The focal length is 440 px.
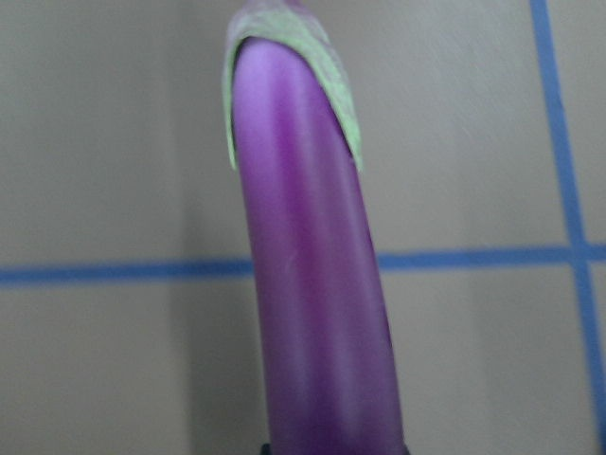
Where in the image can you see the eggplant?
(312, 284)

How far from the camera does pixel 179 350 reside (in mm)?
237

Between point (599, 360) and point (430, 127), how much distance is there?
0.157 meters

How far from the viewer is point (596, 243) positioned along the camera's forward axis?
0.788ft

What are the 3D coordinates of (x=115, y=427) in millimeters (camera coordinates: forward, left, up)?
(235, 100, -106)

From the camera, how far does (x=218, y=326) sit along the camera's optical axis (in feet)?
0.780

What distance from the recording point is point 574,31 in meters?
0.250

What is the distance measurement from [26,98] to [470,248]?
10.52 inches

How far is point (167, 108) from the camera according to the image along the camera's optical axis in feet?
0.824

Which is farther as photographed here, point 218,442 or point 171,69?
point 171,69

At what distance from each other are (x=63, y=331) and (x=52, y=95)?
0.135 m

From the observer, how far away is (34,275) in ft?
0.804

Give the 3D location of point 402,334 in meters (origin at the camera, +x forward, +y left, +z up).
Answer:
(0.238, -0.054, -0.057)

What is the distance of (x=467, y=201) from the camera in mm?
242

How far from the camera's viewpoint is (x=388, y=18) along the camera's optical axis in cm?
25.3

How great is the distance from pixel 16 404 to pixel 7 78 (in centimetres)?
18.5
